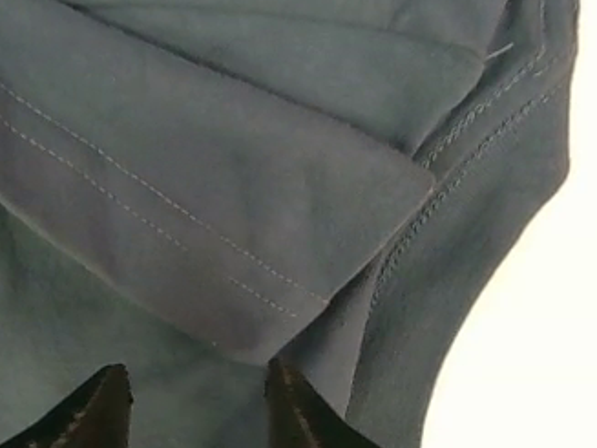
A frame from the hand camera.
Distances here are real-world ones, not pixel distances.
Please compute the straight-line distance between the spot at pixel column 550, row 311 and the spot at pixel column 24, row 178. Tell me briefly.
Around 5 inches.
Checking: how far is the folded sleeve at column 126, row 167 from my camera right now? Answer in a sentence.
The folded sleeve at column 126, row 167 sits about 6 inches away.
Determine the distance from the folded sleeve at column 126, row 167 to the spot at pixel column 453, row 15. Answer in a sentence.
My estimate is 3 inches.
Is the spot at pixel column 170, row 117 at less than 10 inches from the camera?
Yes
